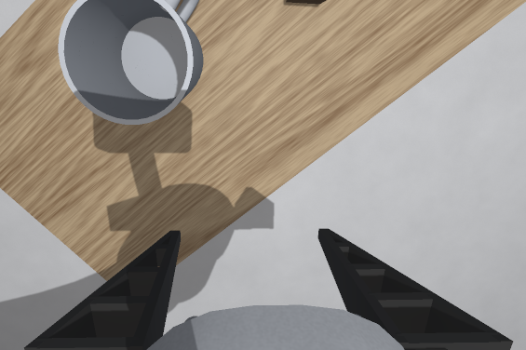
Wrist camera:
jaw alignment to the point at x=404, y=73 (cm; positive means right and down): (+14.9, -5.7)
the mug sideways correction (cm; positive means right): -8.7
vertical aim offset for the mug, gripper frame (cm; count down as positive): -7.9
